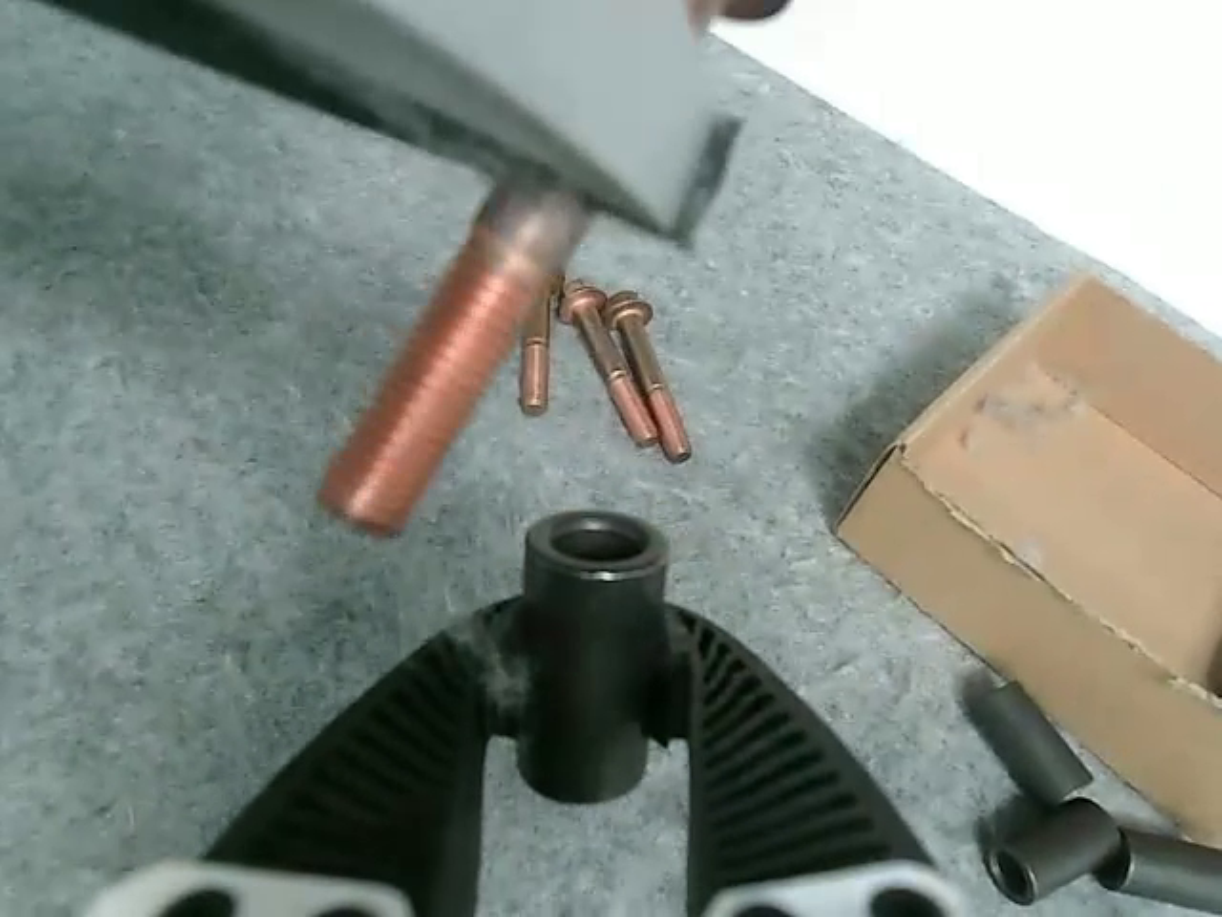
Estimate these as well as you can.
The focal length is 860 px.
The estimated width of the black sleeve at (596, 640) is 0.019 meters.
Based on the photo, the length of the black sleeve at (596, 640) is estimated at 0.038 meters.
